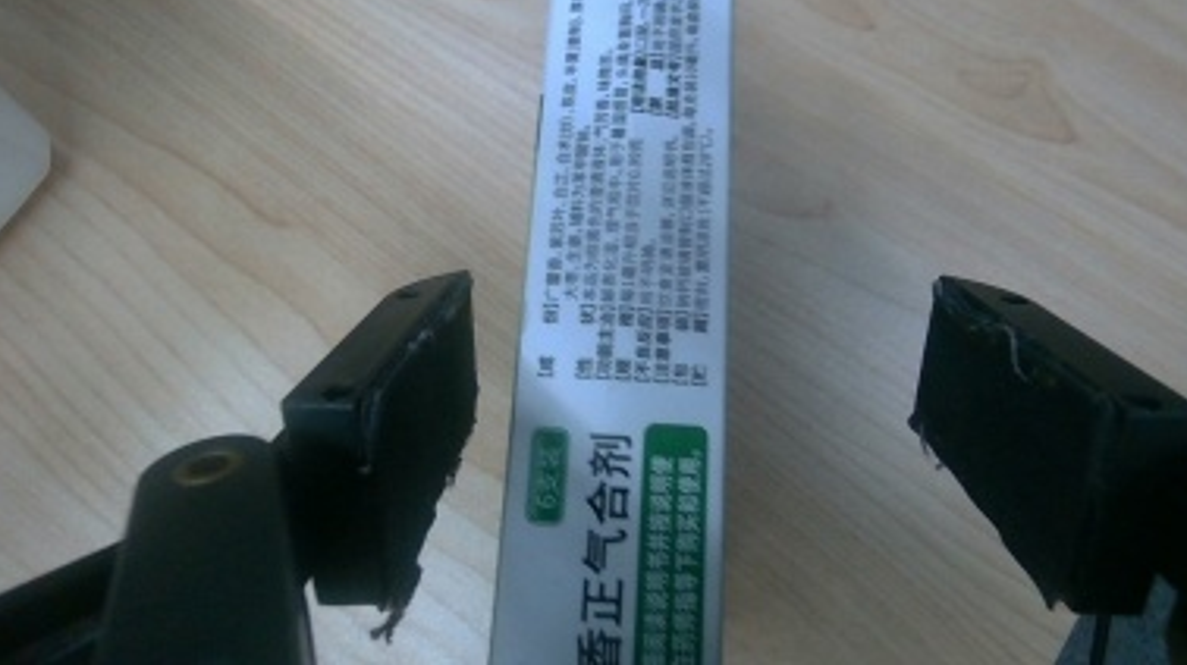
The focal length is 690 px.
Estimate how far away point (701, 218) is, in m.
0.093
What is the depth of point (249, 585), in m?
0.051
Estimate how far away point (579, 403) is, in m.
0.086
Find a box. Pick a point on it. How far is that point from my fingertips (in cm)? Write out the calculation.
Where the fingertips would meet: pixel (684, 328), depth: about 11.2 cm
Box: pixel (635, 227), depth: about 9.2 cm
Ahead = object depth - fingertip depth = 9.2 - 11.2 = -2.0 cm
Right of the fingertips: about -0.8 cm
Down from the fingertips: about -1.5 cm
Distance = sqrt(ahead^2 + right^2 + down^2) = sqrt((-2.0)^2 + (-0.8)^2 + (-1.5)^2) = 2.6 cm
